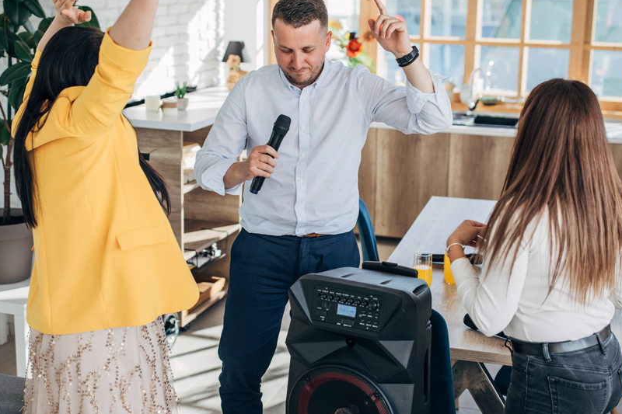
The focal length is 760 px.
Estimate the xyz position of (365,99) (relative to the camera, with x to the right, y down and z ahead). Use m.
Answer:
(0.17, -0.34, 2.41)

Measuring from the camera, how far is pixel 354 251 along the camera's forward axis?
2.47 metres

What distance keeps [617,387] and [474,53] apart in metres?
4.23

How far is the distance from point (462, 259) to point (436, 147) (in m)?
3.40

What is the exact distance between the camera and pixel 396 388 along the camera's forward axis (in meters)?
1.71

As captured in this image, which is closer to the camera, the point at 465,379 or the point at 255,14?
the point at 465,379

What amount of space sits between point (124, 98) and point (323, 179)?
32.7 inches

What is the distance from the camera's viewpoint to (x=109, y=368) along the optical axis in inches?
75.4

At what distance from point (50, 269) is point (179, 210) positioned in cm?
195

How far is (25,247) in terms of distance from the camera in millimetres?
3378

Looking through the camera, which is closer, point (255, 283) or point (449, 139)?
point (255, 283)

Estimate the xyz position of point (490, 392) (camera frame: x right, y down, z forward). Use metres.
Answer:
(0.56, 0.58, 2.40)

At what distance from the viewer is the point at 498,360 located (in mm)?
2128

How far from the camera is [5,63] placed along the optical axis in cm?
367

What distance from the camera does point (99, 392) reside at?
6.25ft

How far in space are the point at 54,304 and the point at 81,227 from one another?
20 cm

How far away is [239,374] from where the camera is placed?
8.04ft

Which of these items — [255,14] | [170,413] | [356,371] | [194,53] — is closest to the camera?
[356,371]

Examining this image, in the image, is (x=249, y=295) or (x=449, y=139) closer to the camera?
(x=249, y=295)

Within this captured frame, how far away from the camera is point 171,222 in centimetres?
387

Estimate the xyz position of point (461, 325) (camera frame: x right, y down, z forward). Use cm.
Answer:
(46, 36, 232)

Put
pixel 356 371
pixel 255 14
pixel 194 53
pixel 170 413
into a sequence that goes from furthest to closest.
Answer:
pixel 255 14 > pixel 194 53 > pixel 170 413 > pixel 356 371

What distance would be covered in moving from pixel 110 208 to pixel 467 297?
0.89 metres
